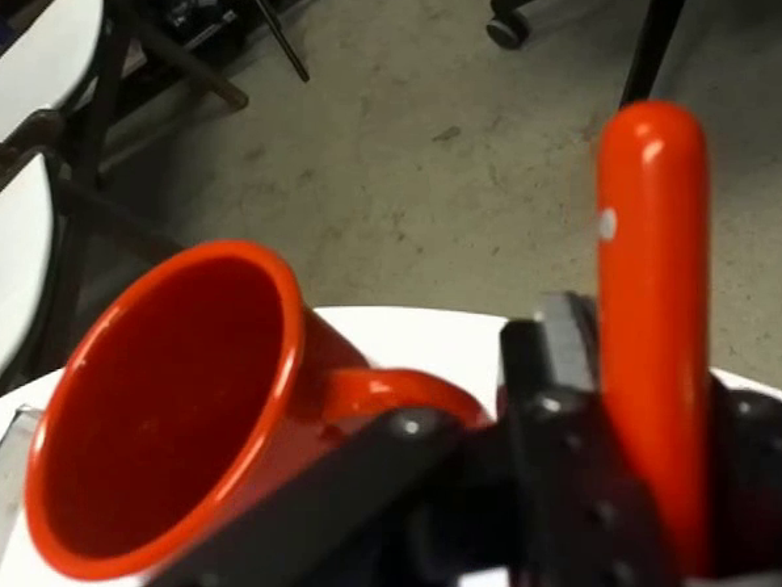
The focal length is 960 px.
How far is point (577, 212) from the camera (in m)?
1.378
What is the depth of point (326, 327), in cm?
24.1
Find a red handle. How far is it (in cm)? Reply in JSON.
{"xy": [650, 167], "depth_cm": 11.5}
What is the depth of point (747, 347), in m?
1.095
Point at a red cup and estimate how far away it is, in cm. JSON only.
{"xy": [213, 390], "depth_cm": 28.6}
